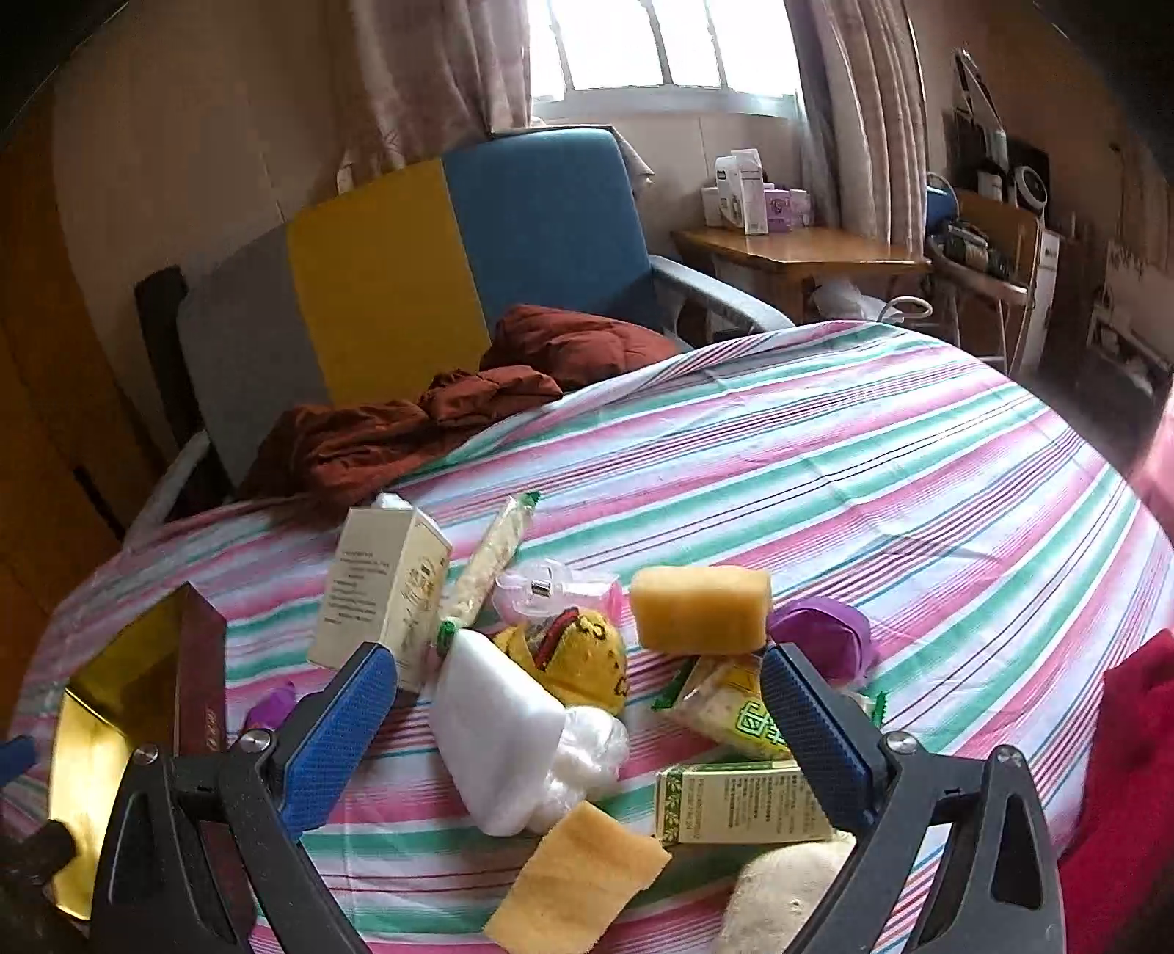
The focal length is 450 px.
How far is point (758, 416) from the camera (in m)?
0.387
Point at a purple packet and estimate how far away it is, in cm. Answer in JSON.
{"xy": [833, 634], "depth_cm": 18.6}
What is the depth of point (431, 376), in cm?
90.1
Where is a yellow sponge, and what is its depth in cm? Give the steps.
Pixel: (690, 610)
Edge pixels: (699, 566), (699, 654)
Span in pixels = 654 - 566 = 88 px
Physical span: about 4.2 cm
Depth = focal length * physical span / span in pixels = 450 * 4.2 / 88 = 21.5 cm
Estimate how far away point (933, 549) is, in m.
0.242
